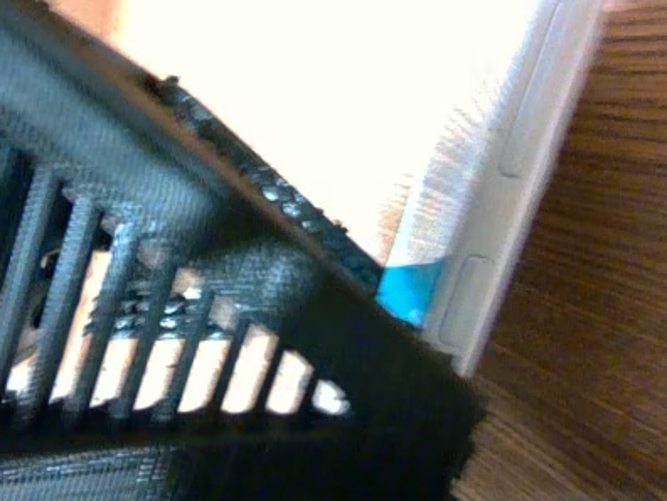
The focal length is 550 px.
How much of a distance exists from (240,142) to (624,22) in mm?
87

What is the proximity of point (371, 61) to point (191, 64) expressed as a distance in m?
0.199

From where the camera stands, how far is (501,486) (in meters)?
0.120

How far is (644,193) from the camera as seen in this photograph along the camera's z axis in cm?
10.2

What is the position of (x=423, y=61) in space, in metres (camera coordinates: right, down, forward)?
(0.025, -0.053, 0.156)

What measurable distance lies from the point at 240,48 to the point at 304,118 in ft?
0.290

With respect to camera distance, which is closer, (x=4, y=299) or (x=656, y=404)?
(x=4, y=299)

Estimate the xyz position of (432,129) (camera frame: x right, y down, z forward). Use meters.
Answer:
(0.027, -0.033, 0.151)

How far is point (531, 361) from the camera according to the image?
117mm

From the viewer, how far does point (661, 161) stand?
100mm

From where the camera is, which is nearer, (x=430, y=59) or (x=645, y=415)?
(x=645, y=415)

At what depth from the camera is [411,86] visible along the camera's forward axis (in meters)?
0.160

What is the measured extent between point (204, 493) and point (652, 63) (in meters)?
0.106

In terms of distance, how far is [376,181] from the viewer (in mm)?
169

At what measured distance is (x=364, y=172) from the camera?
0.574ft

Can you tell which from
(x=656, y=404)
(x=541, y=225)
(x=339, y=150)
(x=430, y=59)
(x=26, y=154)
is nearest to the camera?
(x=26, y=154)

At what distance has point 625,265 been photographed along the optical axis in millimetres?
103

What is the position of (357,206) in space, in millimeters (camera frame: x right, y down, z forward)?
(8, -14, 177)

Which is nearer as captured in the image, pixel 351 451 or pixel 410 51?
pixel 351 451

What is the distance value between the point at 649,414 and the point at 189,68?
1.053ft

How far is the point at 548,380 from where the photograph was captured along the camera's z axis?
11.3 cm

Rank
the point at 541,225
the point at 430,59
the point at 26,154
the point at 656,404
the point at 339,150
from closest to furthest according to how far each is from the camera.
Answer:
the point at 26,154, the point at 656,404, the point at 541,225, the point at 430,59, the point at 339,150

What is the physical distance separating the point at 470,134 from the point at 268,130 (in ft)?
0.387
